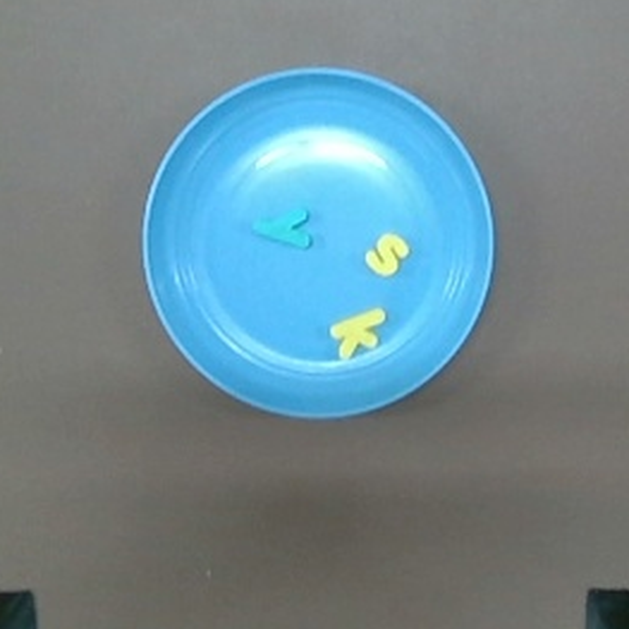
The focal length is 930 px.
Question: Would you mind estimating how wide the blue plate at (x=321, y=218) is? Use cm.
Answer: 19.7 centimetres.

